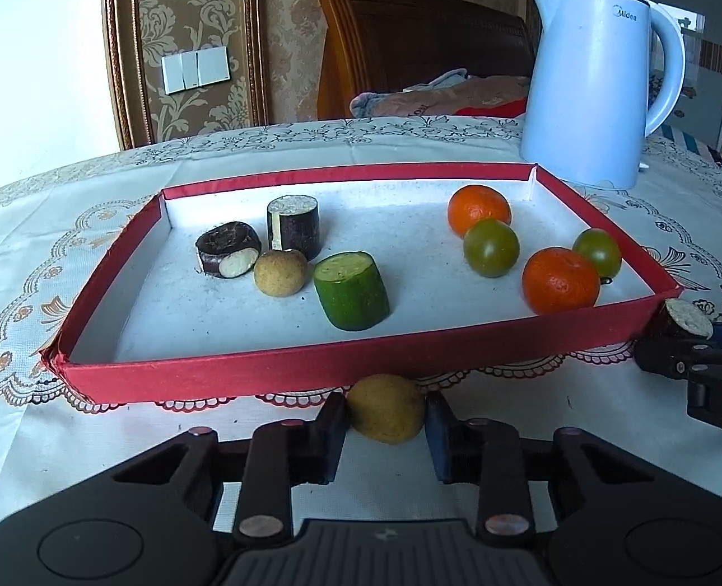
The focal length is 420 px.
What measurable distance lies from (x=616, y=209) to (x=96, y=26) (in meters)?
0.956

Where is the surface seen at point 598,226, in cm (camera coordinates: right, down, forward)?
(16.5, -4.8, 25.7)

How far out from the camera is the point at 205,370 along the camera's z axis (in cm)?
15.9

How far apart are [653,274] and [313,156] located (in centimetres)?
36.1

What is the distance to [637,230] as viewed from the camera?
30.7 cm

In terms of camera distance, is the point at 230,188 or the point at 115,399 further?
the point at 230,188

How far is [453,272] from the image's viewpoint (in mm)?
252

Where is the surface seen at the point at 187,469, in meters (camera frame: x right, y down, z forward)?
(-0.036, 0.036, 0.076)

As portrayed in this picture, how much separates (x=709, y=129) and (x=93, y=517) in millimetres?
3770

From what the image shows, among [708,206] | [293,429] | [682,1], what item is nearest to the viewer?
[293,429]

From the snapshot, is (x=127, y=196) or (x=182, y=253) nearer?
(x=182, y=253)

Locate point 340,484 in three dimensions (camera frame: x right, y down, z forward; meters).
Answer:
(-0.008, 0.071, 0.144)

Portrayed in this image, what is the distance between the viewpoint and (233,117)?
0.964 metres

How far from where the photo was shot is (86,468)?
0.467 ft

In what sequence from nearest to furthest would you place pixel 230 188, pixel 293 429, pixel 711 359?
1. pixel 293 429
2. pixel 711 359
3. pixel 230 188

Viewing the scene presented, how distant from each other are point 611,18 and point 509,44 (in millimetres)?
2074

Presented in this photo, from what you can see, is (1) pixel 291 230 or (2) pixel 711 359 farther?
(1) pixel 291 230

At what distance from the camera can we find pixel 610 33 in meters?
0.311

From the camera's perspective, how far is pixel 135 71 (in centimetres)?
70.8

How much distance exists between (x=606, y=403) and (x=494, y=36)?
7.258ft

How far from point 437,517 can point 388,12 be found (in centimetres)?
146.5

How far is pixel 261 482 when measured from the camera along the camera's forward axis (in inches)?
2.88

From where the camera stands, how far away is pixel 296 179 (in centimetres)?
31.4
